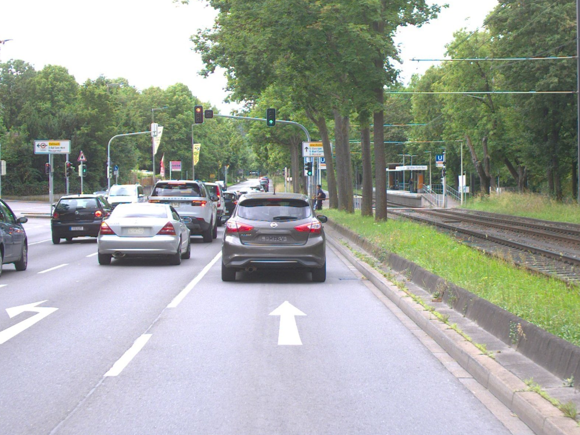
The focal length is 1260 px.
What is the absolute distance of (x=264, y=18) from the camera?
1544 inches

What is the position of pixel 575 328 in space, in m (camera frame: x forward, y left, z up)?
(11.03, -2.51, -0.97)

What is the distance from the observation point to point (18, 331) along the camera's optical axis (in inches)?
549

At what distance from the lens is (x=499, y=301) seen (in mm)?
13896

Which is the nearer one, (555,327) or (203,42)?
(555,327)

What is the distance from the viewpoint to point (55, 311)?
16334 millimetres

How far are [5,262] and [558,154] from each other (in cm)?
4854

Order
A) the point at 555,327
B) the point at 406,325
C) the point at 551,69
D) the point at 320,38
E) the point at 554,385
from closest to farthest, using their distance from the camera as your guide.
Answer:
the point at 554,385 → the point at 555,327 → the point at 406,325 → the point at 320,38 → the point at 551,69

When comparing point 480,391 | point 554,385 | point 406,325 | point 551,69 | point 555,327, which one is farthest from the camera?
point 551,69

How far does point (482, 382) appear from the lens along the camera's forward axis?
10.3 metres

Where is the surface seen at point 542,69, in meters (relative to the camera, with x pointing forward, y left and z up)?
(63.39, -12.78, 7.43)

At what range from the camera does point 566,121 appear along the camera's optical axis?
65520mm

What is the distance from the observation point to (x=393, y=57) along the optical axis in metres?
38.7

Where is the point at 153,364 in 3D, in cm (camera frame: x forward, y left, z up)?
(1143, 123, -132)

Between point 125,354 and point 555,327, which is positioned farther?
point 125,354

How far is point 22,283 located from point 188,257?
5.34 metres

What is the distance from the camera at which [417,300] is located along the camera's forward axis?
55.0ft

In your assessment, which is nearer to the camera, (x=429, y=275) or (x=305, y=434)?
(x=305, y=434)

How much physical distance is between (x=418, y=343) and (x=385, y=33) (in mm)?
25957

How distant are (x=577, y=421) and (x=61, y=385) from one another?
4428 mm

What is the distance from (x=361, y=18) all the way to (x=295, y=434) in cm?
3214

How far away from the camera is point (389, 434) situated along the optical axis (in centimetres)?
811

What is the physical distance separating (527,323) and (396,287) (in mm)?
7498
